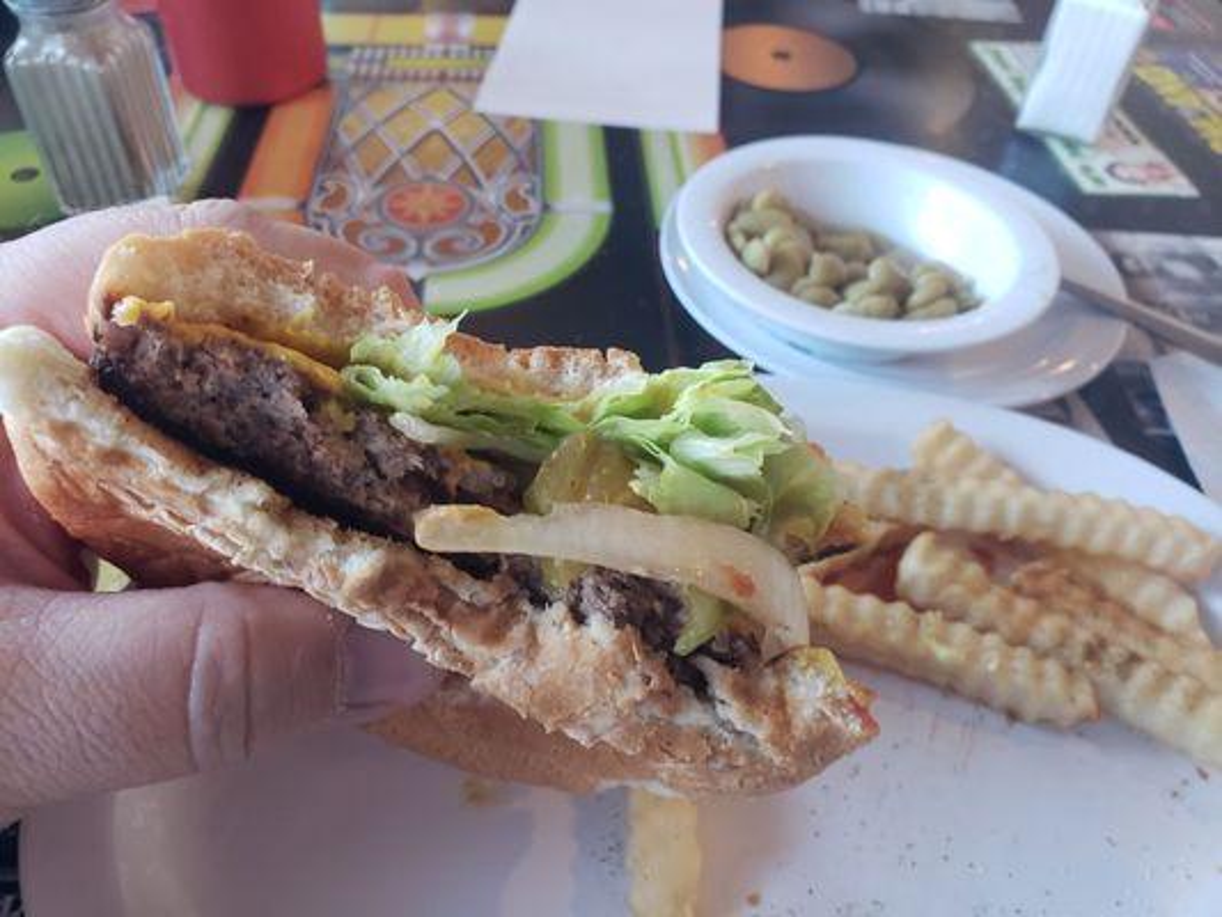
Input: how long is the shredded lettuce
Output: ~75 millimeters
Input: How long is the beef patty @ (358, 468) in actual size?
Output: ~103 millimeters
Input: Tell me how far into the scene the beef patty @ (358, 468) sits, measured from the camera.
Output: ~241 millimeters
